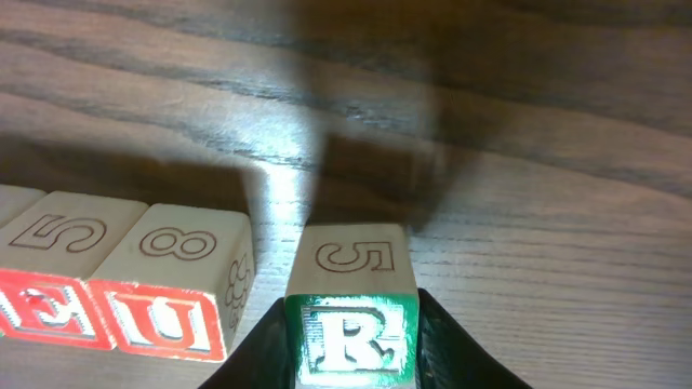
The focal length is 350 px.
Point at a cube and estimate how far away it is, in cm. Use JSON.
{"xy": [351, 292], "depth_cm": 8.1}
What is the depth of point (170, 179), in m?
0.10
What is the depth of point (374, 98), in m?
0.08
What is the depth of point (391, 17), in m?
0.07
